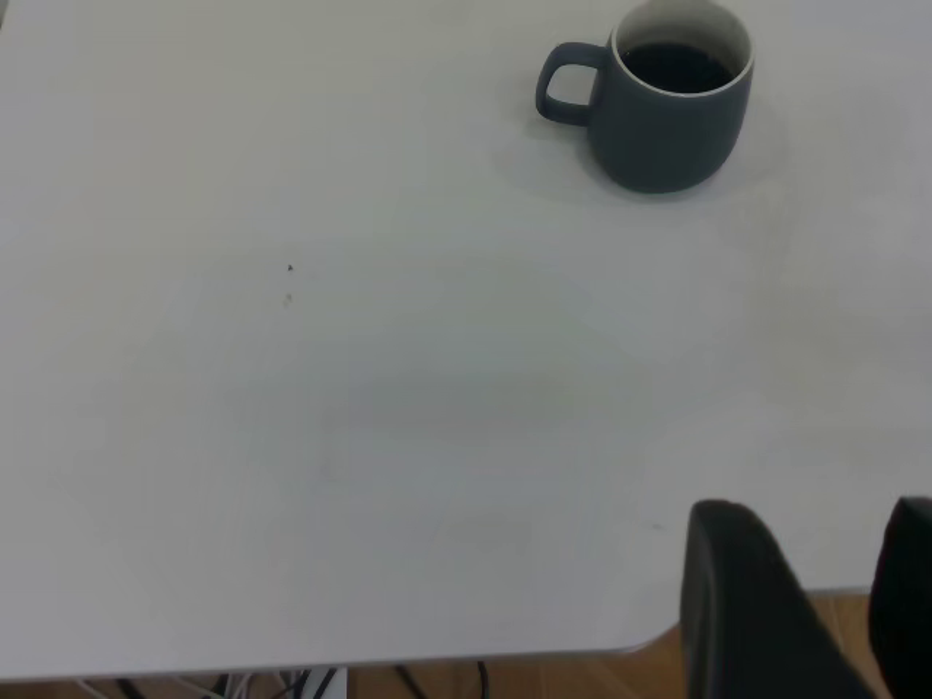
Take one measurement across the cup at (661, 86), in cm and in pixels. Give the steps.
Actual span ~ 10.6 cm
Edge pixels: (608, 38), (731, 150)
Span in pixels = sqrt((731 - 608)**2 + (150 - 38)**2) = 166 px
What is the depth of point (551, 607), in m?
0.468
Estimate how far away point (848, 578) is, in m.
0.116
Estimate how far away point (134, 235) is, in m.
0.579
